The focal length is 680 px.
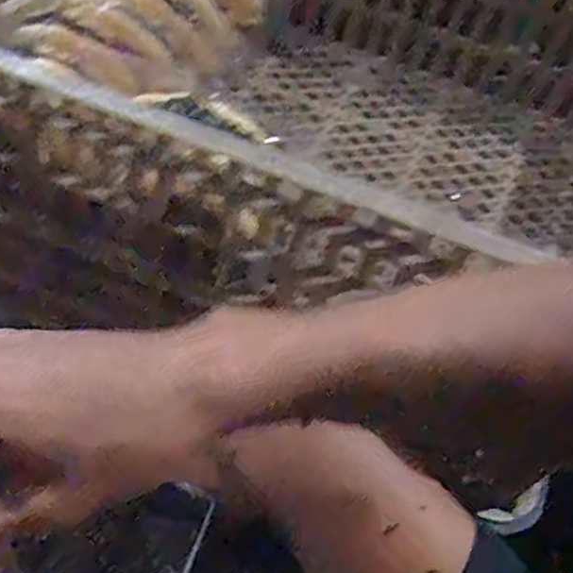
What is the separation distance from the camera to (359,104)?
28.55 inches

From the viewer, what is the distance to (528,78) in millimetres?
756

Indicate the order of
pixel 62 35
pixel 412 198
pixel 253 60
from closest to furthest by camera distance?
1. pixel 62 35
2. pixel 412 198
3. pixel 253 60

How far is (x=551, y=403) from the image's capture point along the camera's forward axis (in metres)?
0.322

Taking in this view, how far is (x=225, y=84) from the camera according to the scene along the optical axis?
2.251 feet

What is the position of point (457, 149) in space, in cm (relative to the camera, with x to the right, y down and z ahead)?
(16.8, -13.3, 70.5)

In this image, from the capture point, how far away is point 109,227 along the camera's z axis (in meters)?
0.511

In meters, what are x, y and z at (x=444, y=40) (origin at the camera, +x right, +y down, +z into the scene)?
(0.164, -0.256, 0.760)

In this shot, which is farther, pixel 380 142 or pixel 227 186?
pixel 380 142

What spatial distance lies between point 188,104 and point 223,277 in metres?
0.124

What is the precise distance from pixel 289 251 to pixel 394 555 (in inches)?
8.21

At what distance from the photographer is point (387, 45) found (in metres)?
0.787

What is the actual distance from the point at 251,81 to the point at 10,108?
30.3 cm

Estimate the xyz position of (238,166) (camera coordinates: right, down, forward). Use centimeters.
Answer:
(-3.0, -7.2, 42.2)

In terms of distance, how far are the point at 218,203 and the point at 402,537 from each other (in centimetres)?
24.5

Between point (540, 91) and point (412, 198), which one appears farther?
point (540, 91)

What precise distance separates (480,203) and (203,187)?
310mm

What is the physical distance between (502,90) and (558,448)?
0.533 metres

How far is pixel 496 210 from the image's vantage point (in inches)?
25.64

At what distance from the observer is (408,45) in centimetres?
77.1

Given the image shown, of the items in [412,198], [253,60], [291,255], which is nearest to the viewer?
[291,255]

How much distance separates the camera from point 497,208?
655mm
